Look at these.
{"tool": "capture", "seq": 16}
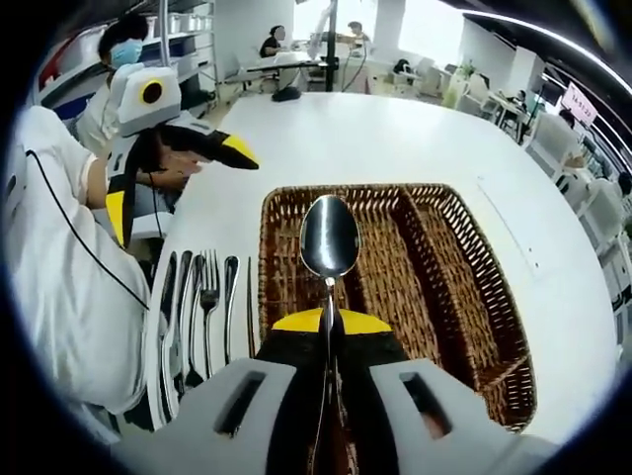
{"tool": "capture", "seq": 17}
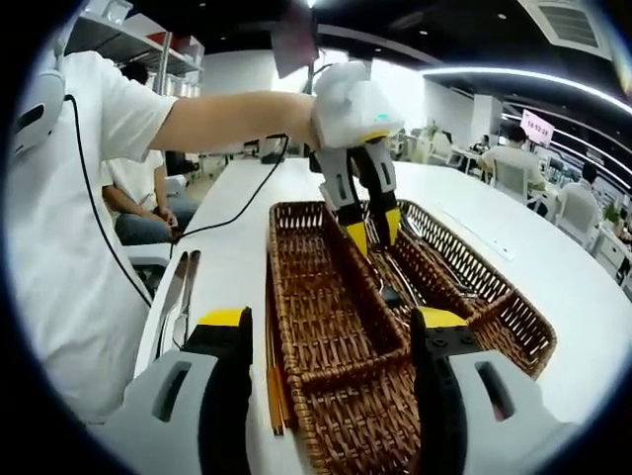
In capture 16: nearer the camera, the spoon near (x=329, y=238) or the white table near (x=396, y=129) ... the spoon
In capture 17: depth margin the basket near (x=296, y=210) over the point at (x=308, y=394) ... 8.0 in
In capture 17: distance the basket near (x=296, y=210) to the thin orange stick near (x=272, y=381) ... 9.6 in
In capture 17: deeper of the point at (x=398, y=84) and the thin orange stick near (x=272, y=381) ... the point at (x=398, y=84)
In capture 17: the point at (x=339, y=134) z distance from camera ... 6.7 in
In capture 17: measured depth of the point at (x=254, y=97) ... 8.1 in
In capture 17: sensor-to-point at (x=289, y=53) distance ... 30.5 in
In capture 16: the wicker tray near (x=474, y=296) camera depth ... 7.8 in
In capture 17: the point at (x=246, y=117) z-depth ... 8.4 in
